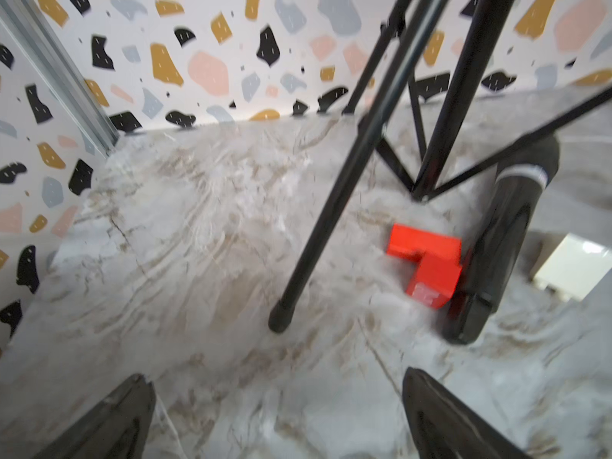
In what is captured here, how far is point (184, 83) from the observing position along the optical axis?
372 millimetres

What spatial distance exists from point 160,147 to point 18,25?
190 millimetres

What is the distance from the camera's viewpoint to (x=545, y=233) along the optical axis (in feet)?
0.88

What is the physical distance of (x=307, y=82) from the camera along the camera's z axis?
1.293ft

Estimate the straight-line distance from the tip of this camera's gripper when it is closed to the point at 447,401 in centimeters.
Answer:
5.3

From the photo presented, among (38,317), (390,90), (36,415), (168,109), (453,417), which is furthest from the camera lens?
(168,109)

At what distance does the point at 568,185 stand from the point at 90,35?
0.59 meters

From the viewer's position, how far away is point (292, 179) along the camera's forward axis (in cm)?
31.9

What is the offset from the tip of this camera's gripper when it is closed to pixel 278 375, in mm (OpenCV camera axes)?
(-12, 52, 103)

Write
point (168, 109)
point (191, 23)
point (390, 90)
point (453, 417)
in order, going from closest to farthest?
point (453, 417)
point (390, 90)
point (191, 23)
point (168, 109)

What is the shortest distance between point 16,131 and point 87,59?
13.1cm

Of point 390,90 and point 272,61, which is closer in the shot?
point 390,90

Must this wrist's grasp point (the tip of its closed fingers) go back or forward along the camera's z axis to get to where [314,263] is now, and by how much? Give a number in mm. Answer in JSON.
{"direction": "forward", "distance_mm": 91}

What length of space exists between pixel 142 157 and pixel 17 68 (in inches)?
6.23

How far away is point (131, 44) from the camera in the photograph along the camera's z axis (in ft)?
1.08

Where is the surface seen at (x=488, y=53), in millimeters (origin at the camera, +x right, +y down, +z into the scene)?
(121, -111, 193)

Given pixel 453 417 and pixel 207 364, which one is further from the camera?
pixel 207 364

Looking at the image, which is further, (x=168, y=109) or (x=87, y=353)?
(x=168, y=109)

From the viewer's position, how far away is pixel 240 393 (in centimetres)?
18.8

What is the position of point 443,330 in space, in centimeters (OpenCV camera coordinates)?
(10.6, 7.4, 21.3)

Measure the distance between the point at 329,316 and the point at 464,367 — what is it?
0.10m

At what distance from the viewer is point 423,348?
208mm

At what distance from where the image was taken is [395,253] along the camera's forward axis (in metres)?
0.25

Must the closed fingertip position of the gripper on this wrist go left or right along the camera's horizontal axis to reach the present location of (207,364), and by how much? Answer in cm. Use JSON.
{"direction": "left", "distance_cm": 7.1}

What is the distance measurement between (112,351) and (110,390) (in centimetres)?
3.0

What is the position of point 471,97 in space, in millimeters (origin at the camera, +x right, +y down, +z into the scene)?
(123, -93, 212)

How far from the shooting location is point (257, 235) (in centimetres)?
27.1
